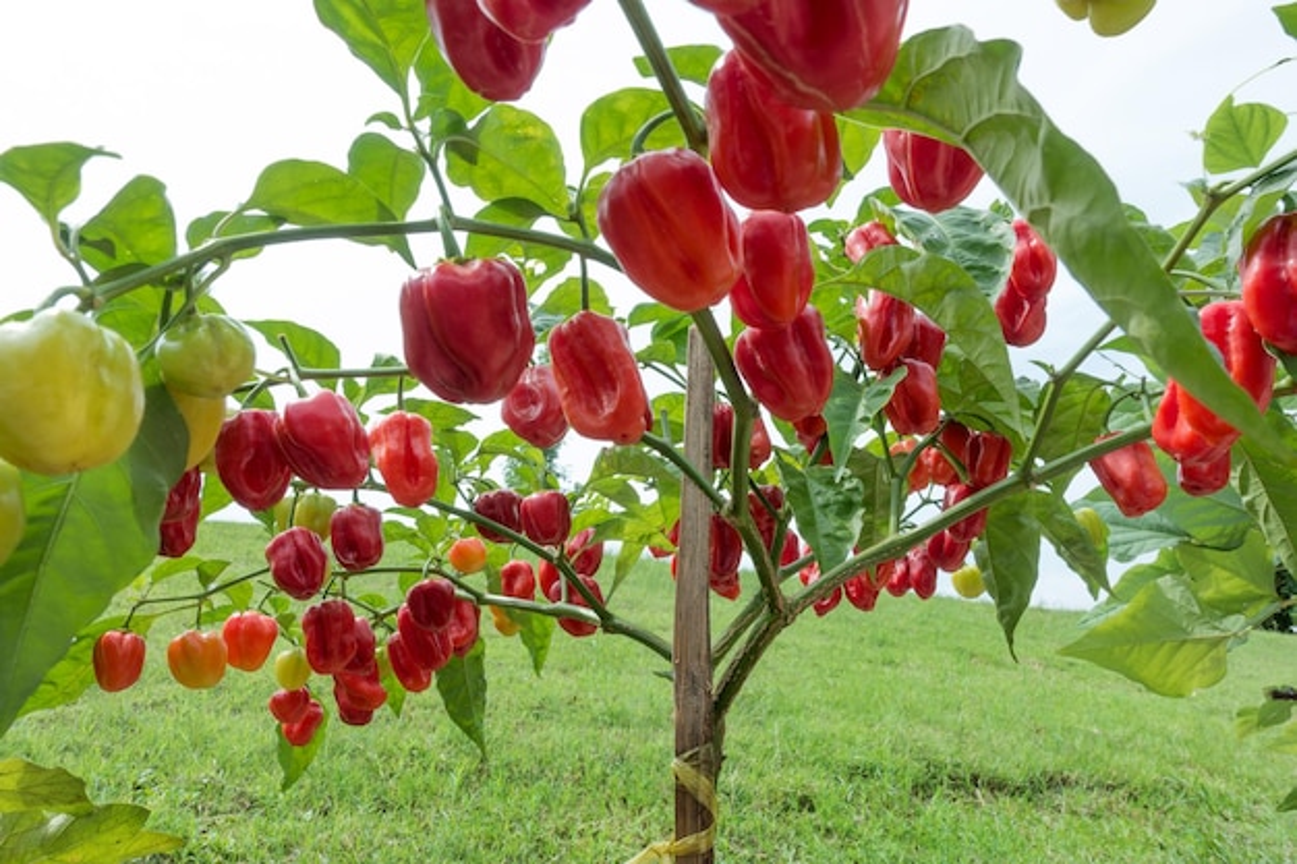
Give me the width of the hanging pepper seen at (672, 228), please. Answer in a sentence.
The width of the hanging pepper seen at (672, 228) is 3.5 cm.

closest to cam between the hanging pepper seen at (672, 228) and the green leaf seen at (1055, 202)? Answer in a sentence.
Checking the hanging pepper seen at (672, 228) against the green leaf seen at (1055, 202), the one with less depth is the green leaf.

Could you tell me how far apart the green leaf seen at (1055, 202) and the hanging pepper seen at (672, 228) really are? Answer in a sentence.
The direct distance between the green leaf seen at (1055, 202) and the hanging pepper seen at (672, 228) works out to 12.2 cm.

